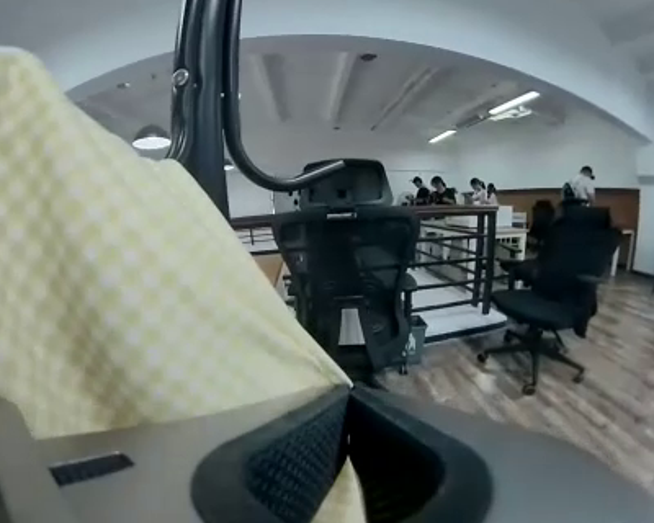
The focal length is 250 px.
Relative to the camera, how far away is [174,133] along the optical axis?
0.501 feet

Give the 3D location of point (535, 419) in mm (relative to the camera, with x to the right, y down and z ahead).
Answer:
(997, 764, 818)

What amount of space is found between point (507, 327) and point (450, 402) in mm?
1040

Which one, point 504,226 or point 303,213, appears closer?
point 303,213

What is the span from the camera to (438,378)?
1.283 m

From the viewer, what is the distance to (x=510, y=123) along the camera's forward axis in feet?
13.669

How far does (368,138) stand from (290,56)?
279.9cm

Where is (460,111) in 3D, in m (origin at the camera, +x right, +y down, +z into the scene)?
(2.838, -3.326, 4.506)

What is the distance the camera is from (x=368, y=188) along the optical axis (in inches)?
32.85

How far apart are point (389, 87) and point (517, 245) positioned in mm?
4033

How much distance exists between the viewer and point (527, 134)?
3877 millimetres

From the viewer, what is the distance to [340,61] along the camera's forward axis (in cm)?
358.7

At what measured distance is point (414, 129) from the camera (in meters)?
5.368

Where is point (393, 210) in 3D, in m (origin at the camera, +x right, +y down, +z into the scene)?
(0.214, -0.170, 0.779)

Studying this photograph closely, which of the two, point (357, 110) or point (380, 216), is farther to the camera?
point (357, 110)

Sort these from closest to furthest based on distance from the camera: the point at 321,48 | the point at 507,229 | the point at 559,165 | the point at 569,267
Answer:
the point at 569,267 → the point at 321,48 → the point at 507,229 → the point at 559,165

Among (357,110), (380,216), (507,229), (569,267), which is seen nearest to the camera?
(380,216)

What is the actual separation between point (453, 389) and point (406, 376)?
0.291m

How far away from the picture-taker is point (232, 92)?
0.161 meters

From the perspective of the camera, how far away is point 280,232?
84.6 centimetres

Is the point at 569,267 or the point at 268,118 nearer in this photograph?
the point at 569,267

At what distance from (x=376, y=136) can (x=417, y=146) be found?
1020 mm

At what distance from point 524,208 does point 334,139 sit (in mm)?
4728
